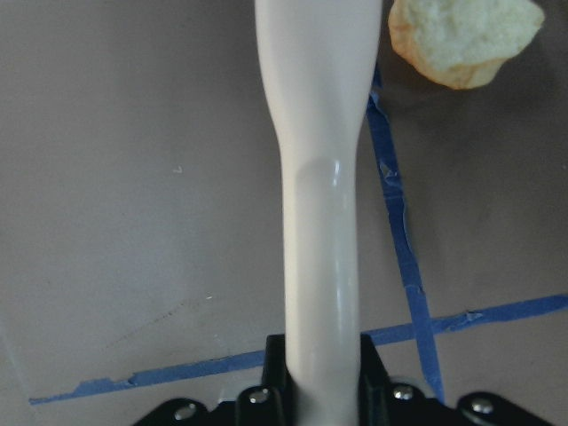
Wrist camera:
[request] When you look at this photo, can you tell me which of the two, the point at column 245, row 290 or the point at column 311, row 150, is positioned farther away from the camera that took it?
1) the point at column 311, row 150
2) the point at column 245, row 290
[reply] 2) the point at column 245, row 290
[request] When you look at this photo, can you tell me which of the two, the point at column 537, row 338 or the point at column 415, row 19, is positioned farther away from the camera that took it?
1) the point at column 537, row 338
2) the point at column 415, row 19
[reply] 1) the point at column 537, row 338
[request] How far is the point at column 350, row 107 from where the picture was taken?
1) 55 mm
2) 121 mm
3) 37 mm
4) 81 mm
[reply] 2) 121 mm
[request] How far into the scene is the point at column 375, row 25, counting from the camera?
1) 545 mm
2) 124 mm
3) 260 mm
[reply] 2) 124 mm
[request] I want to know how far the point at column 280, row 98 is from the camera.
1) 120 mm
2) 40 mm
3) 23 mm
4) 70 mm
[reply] 1) 120 mm
